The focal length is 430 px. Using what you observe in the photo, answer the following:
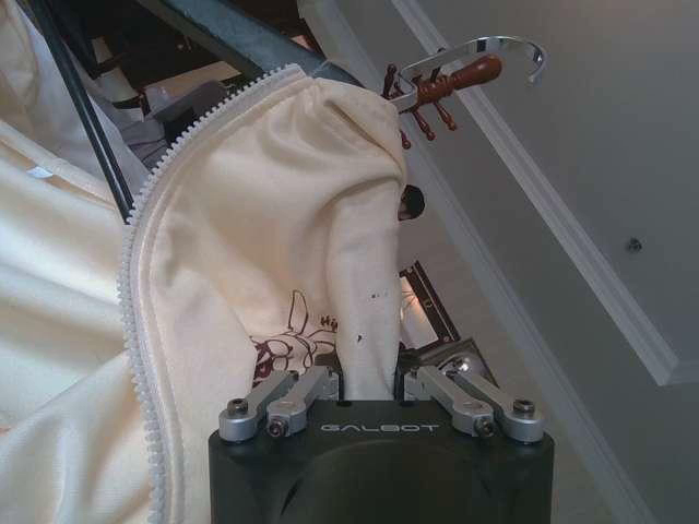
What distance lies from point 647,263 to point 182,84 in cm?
483.8

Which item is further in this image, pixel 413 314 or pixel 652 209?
pixel 413 314

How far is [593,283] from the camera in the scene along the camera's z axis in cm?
261.9

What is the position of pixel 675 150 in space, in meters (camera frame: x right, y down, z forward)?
(1.491, -0.518, 1.914)

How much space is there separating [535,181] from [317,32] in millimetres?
3251

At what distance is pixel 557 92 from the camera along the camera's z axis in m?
2.43

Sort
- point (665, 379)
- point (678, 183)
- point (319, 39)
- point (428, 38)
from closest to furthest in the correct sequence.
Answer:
point (678, 183), point (665, 379), point (428, 38), point (319, 39)

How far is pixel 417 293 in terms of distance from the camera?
11.783 feet

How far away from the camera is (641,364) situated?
8.134 ft

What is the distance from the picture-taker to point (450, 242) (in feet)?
12.55

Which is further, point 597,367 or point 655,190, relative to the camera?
point 597,367

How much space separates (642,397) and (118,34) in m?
4.61

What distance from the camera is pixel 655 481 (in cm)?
278.5

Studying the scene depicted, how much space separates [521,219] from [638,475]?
6.353 feet

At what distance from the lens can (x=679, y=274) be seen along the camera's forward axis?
214.7cm

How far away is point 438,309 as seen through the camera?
3526 millimetres

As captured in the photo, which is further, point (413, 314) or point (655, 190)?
point (413, 314)

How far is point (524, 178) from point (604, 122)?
2.342 ft

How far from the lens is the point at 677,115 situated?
1.84 meters

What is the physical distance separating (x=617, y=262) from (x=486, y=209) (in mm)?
1156

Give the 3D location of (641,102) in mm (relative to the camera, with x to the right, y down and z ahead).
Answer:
(1384, -761, 1979)

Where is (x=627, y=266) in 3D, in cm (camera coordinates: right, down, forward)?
(163.1, 1.2, 245.2)

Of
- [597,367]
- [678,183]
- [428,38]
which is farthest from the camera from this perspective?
[428,38]
